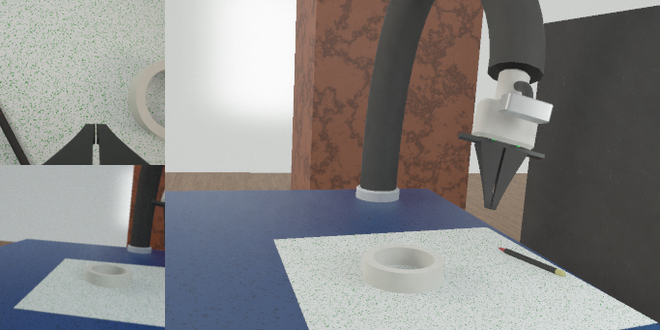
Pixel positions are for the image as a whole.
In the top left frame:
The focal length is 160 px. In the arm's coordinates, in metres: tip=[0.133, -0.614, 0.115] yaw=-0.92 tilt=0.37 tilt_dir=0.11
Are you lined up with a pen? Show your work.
Pen: pixel (10, 136)
Going straight down, the gripper lands at: (82, 117)
Gap right in the image ≈ -0.077 m
Gap up in the image ≈ -0.019 m
Image right, in the arm's axes = (cos(yaw), sin(yaw)) = (cos(-0.92), sin(-0.92)) = (0.606, -0.796)
Image up, in the arm's axes = (-sin(yaw), cos(yaw)) = (0.796, 0.606)
Move = gap right * image right + gap up * image up = -0.077 * (0.606, -0.796) + (-0.019) * (0.796, 0.606) = (-0.062, 0.050) m
Target = tip + move = (0.133, -0.614) + (-0.062, 0.050) = (0.071, -0.564) m
Distance to move = sqrt((-0.062)^2 + 0.050^2) = 0.080 m
Lined up (within 0.02 m)? 0.080 >= 0.02, so no
